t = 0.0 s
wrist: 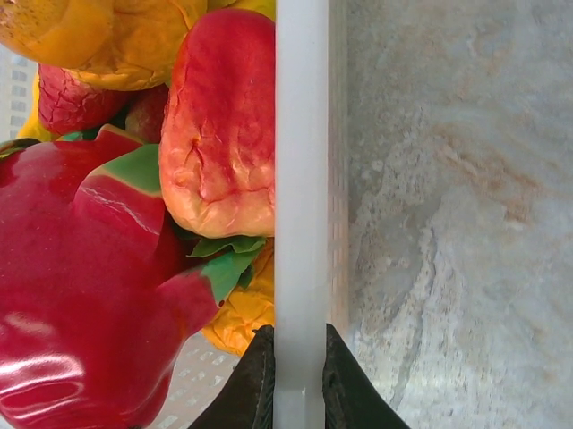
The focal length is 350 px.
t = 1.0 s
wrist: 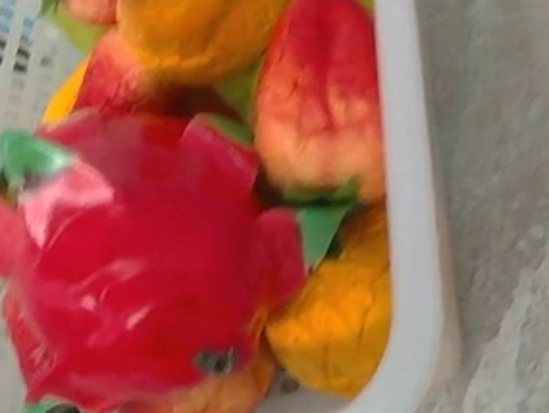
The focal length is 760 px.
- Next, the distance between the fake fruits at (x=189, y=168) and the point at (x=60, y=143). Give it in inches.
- 1.5 inches.
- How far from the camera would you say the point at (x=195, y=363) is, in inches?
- 8.8 inches.
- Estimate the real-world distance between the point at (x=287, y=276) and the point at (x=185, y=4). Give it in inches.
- 4.0 inches.
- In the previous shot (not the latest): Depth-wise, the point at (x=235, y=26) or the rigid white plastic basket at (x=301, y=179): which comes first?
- The rigid white plastic basket at (x=301, y=179).
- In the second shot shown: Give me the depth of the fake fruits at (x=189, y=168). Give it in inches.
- 9.4 inches.
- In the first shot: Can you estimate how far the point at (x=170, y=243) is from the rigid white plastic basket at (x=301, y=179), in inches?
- 2.3 inches.
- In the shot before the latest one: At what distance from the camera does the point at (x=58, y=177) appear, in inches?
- 4.4 inches.
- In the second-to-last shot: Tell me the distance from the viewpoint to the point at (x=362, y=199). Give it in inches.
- 7.1 inches.
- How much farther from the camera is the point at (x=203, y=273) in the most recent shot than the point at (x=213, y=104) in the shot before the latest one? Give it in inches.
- 4.8 inches.
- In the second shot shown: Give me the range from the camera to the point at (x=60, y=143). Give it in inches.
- 9.0 inches.
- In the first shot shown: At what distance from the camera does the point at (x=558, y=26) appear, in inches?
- 5.4 inches.
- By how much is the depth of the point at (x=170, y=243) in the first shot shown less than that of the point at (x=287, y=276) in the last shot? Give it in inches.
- 5.1 inches.
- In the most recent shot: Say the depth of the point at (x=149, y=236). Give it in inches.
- 8.7 inches.
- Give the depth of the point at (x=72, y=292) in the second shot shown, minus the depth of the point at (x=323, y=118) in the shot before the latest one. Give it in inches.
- 5.9 inches.
